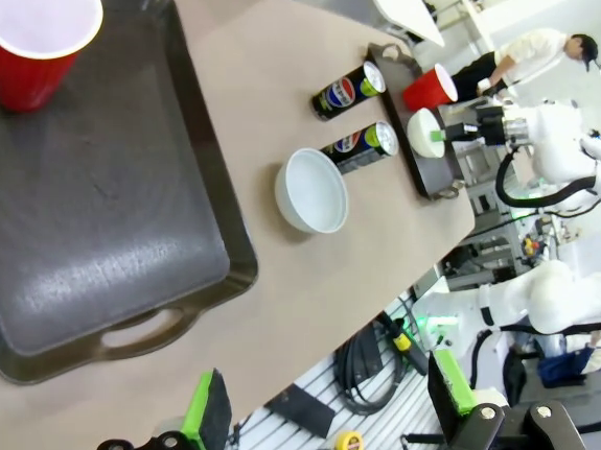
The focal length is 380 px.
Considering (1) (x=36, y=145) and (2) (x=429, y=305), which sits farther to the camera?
(2) (x=429, y=305)

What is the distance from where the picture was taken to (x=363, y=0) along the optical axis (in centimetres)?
114.5

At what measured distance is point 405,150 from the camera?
82.2cm

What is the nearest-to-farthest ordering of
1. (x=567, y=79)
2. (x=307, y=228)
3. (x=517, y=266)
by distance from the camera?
(x=307, y=228)
(x=517, y=266)
(x=567, y=79)

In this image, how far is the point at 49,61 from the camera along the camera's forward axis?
0.697 feet

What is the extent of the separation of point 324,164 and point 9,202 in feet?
1.30

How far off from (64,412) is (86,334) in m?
0.07

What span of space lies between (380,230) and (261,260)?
0.29 metres

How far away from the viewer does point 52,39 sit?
25.4 cm

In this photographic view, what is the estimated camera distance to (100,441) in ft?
0.87

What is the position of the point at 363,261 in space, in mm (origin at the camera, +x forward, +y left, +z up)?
(612, -102, -60)

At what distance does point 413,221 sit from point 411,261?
95 millimetres

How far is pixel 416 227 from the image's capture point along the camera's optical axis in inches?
30.77

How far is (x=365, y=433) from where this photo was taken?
2.407 feet

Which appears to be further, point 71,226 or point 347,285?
point 347,285

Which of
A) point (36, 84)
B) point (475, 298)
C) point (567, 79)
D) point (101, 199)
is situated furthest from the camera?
point (567, 79)

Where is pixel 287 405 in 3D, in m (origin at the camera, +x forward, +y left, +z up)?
(0.588, 0.021, -0.303)

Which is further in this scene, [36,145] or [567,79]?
[567,79]

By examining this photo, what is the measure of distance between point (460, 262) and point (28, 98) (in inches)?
113.10

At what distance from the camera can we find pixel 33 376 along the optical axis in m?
0.23

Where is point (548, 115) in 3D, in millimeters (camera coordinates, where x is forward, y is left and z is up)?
(667, -529, 235)

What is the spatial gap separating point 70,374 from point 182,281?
0.15 meters

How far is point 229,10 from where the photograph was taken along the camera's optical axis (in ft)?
1.73
